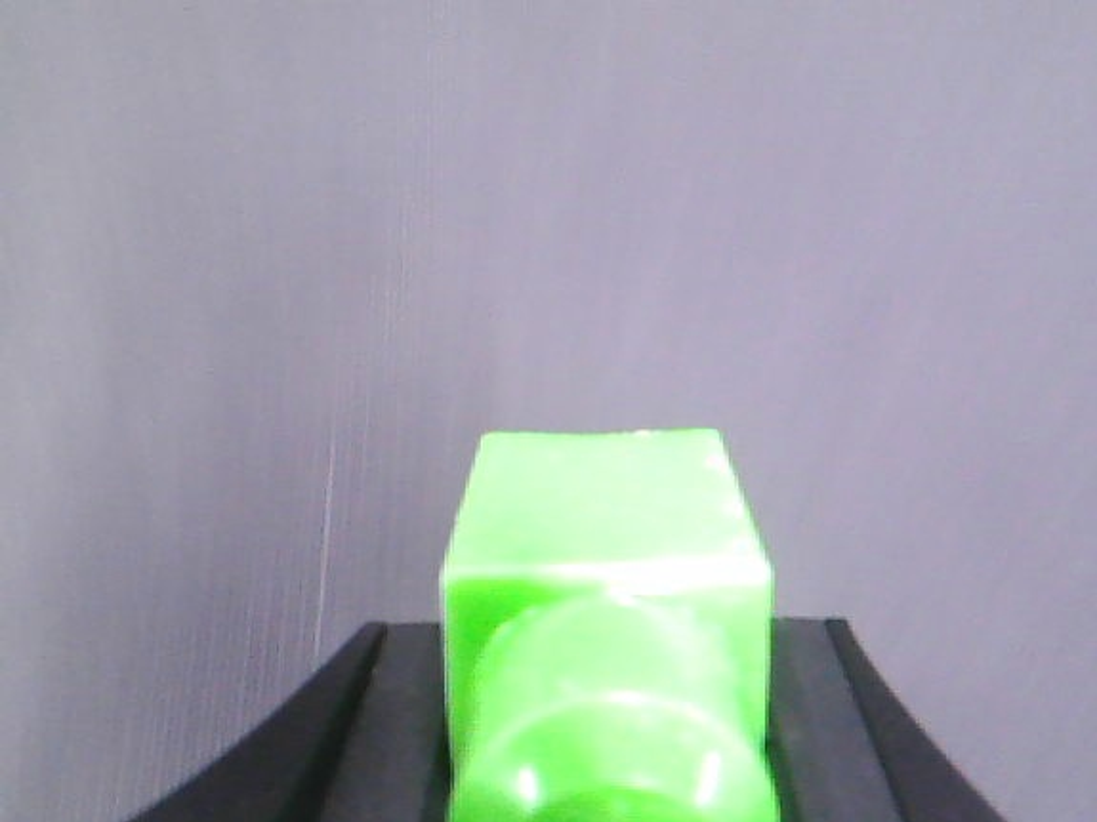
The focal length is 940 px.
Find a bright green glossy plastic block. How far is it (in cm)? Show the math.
Position in the image: (607, 573)
Endpoints: (447, 678), (766, 669)
Span in the image = √((766 − 447)² + (678 − 669)²) = 319 px
True span ≈ 3.1 cm
Depth = focal length × true span / span in the image = 940 × 3.1 / 319 = 9.1 cm
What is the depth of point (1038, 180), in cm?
34.0
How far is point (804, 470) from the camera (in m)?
0.29
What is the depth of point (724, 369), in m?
0.30
